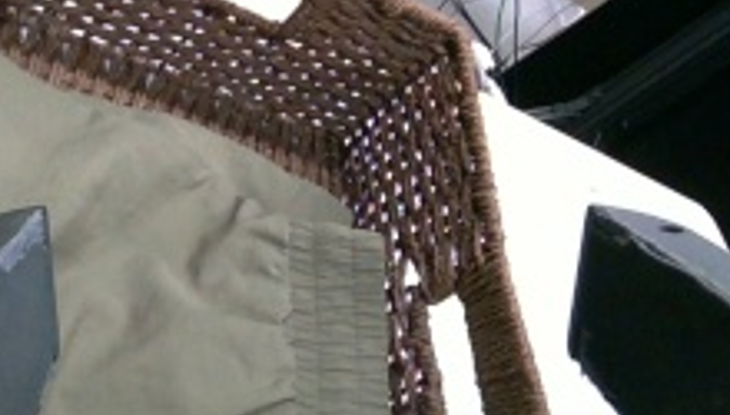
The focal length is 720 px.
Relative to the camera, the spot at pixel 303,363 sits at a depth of 33.3 centimeters.
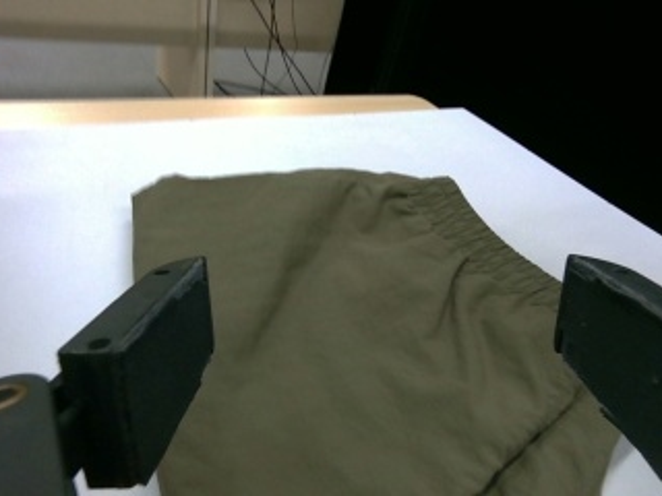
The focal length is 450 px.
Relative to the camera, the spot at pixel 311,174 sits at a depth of 35.2 centimeters.
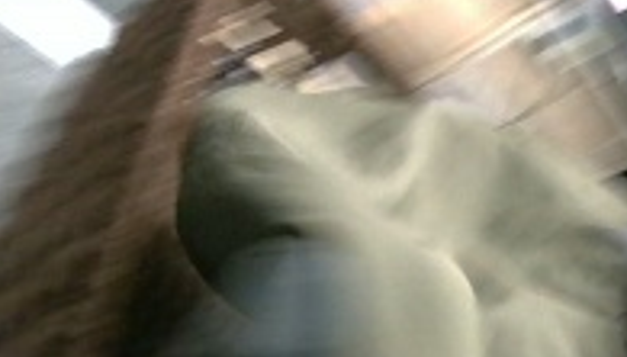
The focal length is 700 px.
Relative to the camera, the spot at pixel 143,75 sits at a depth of 27.4 centimeters.
